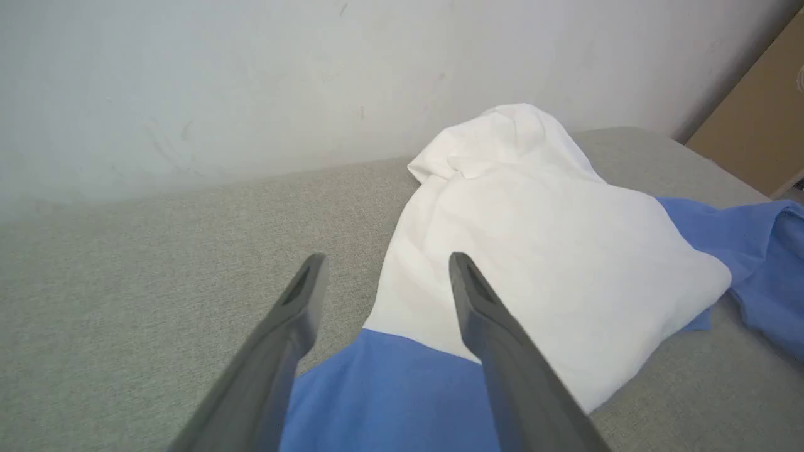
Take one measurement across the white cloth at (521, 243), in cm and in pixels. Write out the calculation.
Physical size ≈ 23.8 cm
Edges: (409, 201), (700, 312)
Size in the image = sqrt((700 - 409)^2 + (312 - 201)^2) = 311 px
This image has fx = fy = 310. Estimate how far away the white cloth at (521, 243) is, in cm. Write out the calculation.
Depth = focal length * physical size / size in the image = 310 * 23.8 / 311 = 23.7 cm
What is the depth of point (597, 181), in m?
0.326
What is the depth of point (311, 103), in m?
0.417
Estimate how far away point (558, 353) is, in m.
0.193
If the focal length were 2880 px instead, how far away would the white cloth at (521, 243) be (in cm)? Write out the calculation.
Depth = focal length * physical size / size in the image = 2880 * 23.8 / 311 = 220.4 cm
